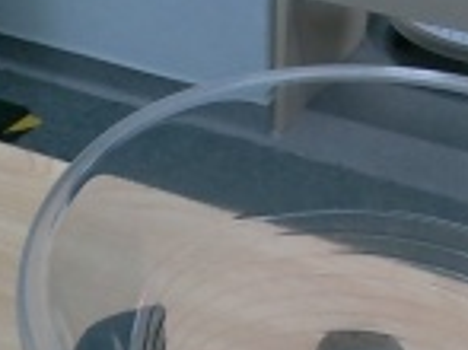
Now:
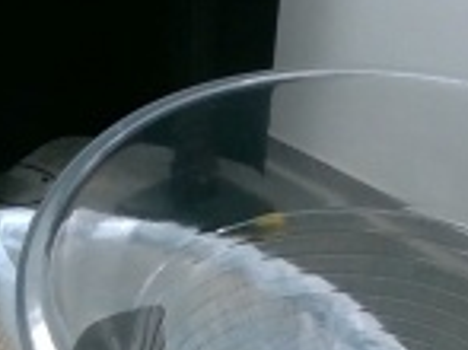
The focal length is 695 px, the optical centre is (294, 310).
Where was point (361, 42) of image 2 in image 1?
out of view
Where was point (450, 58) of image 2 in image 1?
out of view
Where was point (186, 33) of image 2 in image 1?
out of view
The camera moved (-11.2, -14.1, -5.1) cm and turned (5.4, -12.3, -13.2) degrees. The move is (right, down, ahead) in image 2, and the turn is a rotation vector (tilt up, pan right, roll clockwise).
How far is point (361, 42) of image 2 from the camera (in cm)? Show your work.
In image 1: out of view, so can't triangulate
Depth by eye ≈ 166.7 cm
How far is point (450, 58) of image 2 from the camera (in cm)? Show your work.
In image 1: out of view, so can't triangulate
Depth by eye ≈ 152.6 cm
